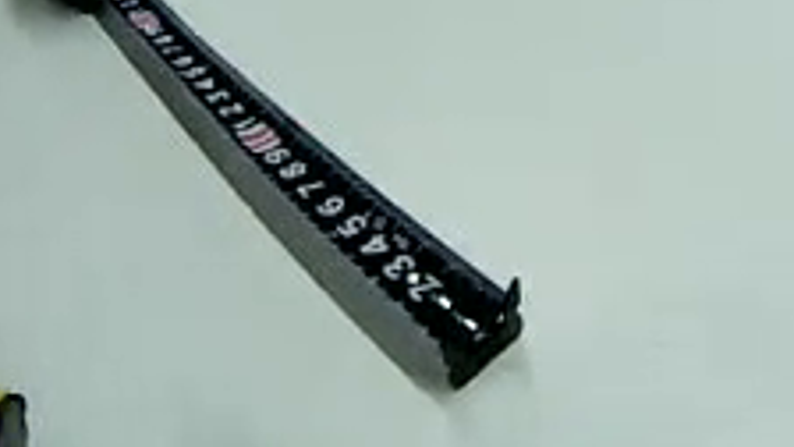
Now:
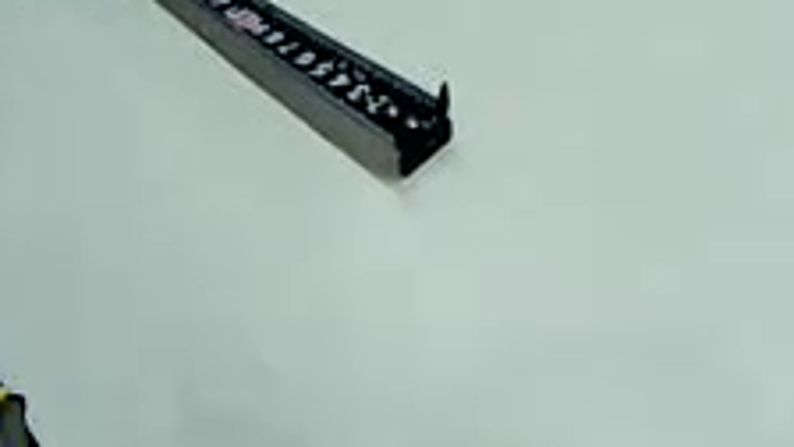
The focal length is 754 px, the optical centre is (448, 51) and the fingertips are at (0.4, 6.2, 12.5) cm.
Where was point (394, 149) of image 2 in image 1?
[442, 358]
